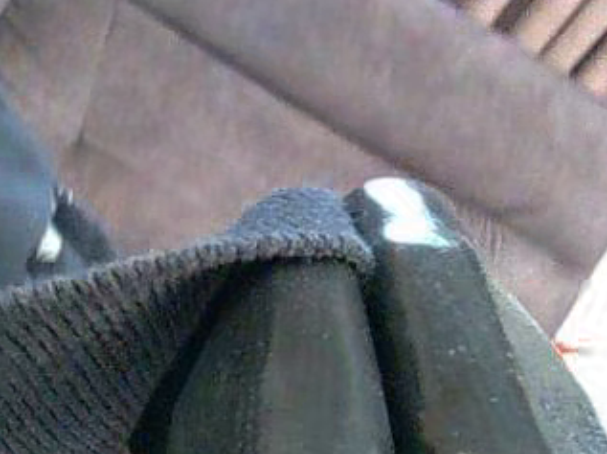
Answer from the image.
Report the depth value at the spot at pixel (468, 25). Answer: 1.013 m
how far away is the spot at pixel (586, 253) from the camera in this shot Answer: 1.096 m
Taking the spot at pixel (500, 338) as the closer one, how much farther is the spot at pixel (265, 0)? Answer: 0.852 m
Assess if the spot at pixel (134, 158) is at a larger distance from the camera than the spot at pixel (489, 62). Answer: no
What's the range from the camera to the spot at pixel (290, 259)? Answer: 0.068 m
